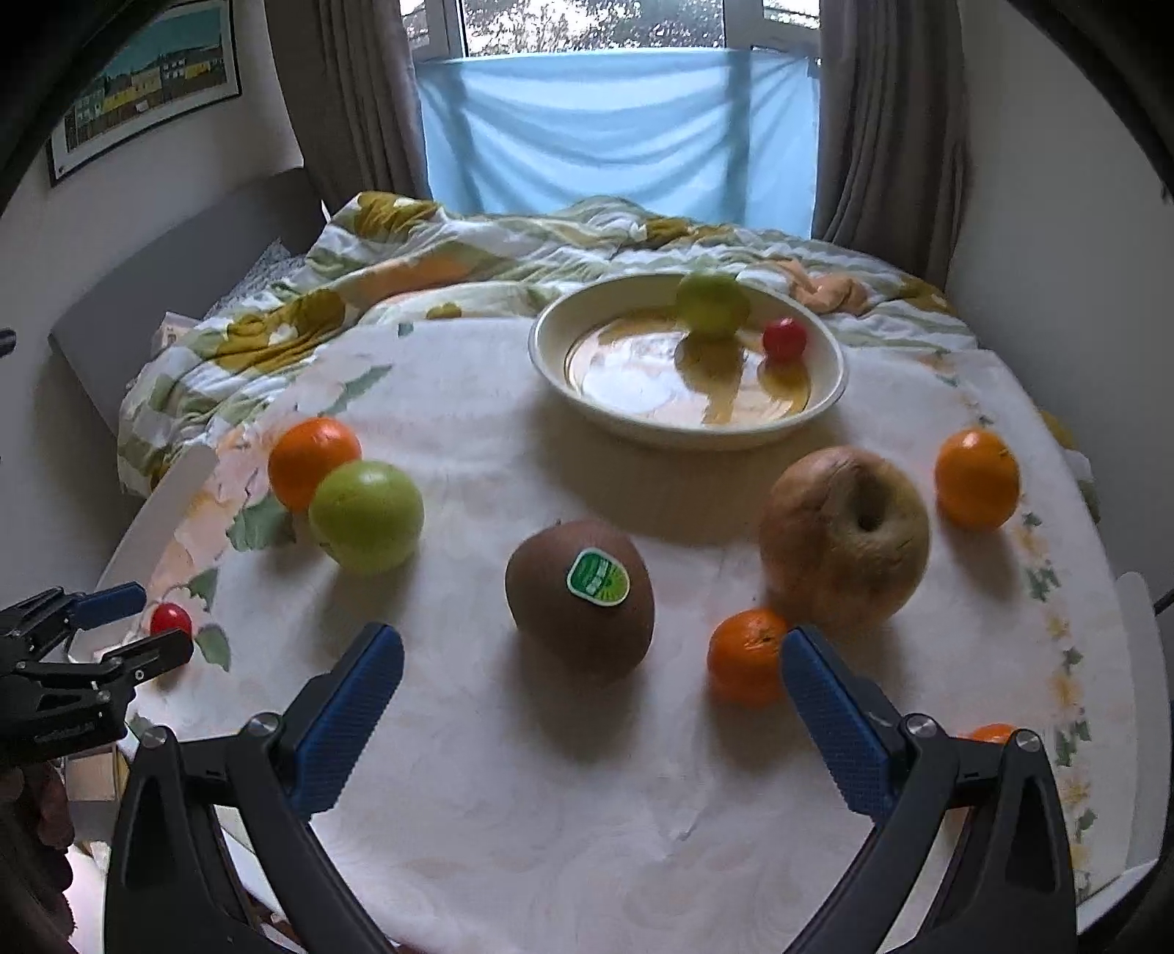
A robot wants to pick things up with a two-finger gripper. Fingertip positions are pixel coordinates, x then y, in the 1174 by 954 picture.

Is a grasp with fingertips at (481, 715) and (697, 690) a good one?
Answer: No

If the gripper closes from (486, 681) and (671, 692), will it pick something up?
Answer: No

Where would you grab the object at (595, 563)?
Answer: [[487, 634], [677, 598]]

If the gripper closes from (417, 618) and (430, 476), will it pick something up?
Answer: No

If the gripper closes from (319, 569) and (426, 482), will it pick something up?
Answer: Yes

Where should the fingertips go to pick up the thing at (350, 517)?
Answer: [[307, 580], [448, 483]]

